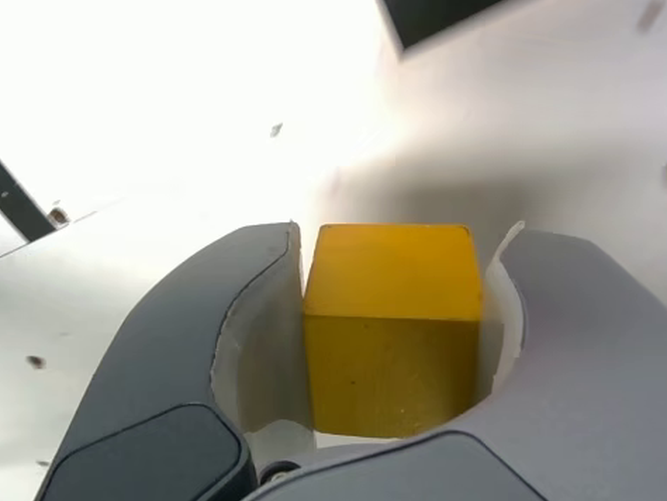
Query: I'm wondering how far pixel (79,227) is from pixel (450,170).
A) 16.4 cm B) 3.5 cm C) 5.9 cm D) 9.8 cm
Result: A
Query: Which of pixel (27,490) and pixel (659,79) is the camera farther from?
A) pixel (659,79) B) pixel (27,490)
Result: B
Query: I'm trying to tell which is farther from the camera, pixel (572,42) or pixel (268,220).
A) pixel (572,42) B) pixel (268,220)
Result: B
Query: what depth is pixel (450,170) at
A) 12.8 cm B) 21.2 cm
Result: B
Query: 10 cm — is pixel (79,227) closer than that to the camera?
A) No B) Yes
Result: A
